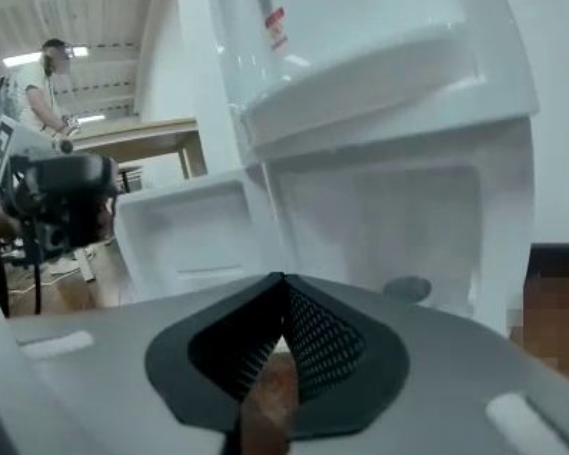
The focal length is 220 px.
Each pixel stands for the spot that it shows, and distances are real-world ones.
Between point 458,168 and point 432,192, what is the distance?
3.3cm

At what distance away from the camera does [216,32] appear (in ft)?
0.724

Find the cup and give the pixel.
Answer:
[411,288]

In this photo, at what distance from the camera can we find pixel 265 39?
0.654ft

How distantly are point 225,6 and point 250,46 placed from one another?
8.0 cm

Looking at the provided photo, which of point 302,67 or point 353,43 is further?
point 302,67

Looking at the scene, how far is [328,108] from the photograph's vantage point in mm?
135

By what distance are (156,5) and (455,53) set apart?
3.242 metres

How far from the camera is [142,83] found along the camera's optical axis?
286.2 cm

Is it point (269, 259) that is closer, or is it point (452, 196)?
point (452, 196)

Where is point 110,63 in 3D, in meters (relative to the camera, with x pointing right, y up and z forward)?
(-3.092, 2.601, 2.413)

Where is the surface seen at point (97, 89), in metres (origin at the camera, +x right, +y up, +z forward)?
(-4.251, 2.770, 3.251)

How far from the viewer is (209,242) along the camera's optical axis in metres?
0.387

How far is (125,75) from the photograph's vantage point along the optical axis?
3.183 metres

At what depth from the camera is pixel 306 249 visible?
0.338m

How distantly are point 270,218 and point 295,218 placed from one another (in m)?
0.037

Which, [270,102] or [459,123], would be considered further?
[270,102]

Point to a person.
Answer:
(47, 90)

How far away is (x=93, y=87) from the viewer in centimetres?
316.8
